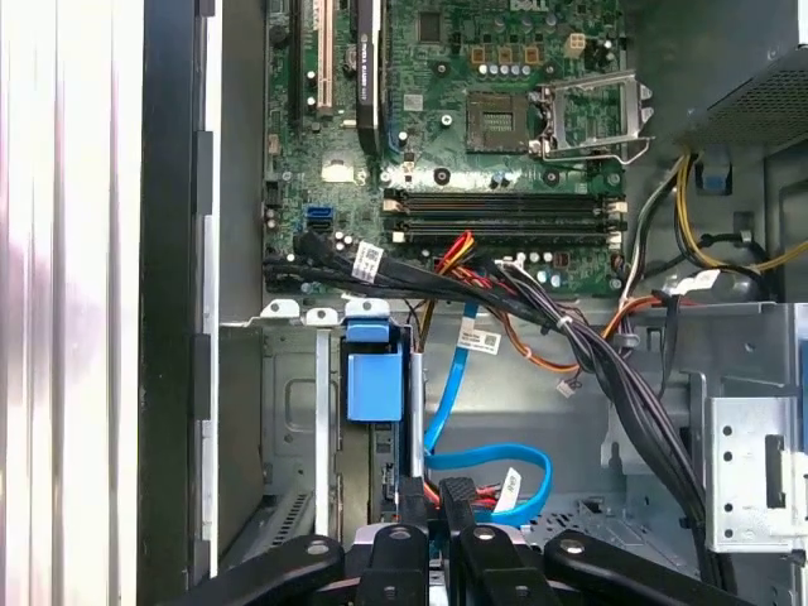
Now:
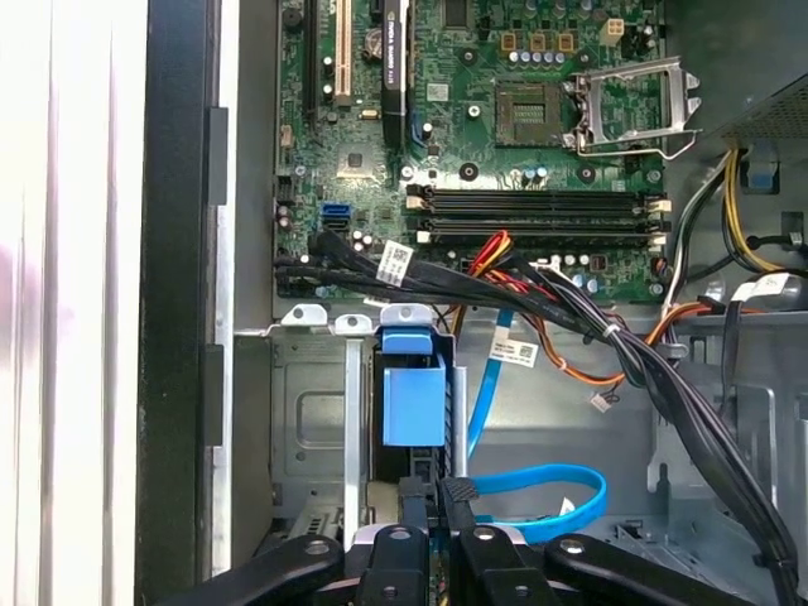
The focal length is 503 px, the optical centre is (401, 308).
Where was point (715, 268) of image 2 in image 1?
[671, 264]
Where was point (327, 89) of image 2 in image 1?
[311, 100]
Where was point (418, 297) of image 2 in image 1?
[390, 292]
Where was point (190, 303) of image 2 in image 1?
[181, 299]
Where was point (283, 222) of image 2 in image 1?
[271, 224]
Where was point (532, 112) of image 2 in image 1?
[500, 121]
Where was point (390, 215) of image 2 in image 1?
[370, 216]
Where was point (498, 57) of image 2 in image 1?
[469, 69]
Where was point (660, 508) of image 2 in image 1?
[620, 485]
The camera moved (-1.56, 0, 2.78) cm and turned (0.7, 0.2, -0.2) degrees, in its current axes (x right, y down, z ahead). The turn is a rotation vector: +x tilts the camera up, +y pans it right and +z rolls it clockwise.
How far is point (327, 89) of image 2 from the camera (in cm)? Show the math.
In image 1: (311, 100)
Lens distortion: small
With the camera's turn undone = (311, 100) rotated by (-0.7, -0.2, 0.2) degrees = (310, 107)
Parallax in y = 107 - 89 = 18 px
Pixels from centre = 107 - 308 = -201 px
Depth = (focal length × move down - pixels from centre × move ahead) / parallax = (503 × 0 - (-201) × 2.78) / 18 = (0 - (-558.78)) / 18 = 558.78 / 18 = 31.0 cm
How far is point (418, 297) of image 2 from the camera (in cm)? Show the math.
In image 1: (390, 292)
Lens distortion: small
With the camera's turn undone = (390, 292) rotated by (-0.7, -0.2, 0.2) degrees = (388, 298)
Parallax in x = 388 - 418 = -30 px
Pixels from centre = 388 - 401 = -13 px
Depth = (focal length × move right - pixels from centre × move ahead) / parallax = (503 × (-1.56) - (-13) × 2.78) / (-30) = (-784.68 - (-36.14)) / (-30) = -748.54 / (-30) = 25.0 cm
